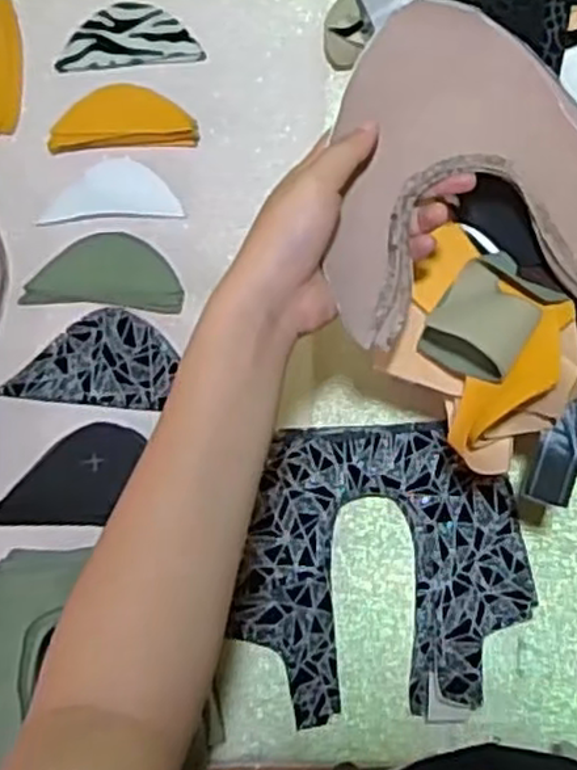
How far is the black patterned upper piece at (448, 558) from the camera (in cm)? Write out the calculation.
Edge pixels: (233, 596), (537, 596)
Real span ≈ 19.8 cm
Span in the image = 537 - 233 = 304 px
Focal length ≈ 870 px
Depth = focal length × real span / span in the image = 870 × 19.8 / 304 = 56.7 cm
